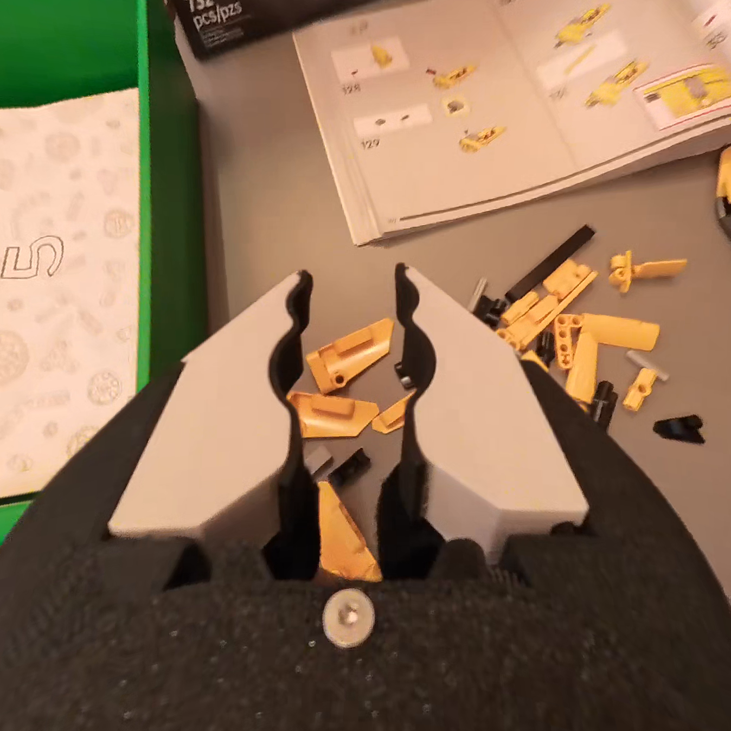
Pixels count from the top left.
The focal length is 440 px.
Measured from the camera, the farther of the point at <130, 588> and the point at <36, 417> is the point at <36, 417>.
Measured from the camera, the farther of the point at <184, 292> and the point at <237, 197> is the point at <237, 197>.
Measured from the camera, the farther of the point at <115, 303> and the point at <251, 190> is the point at <251, 190>.
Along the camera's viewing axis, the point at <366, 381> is 25.1 cm out.
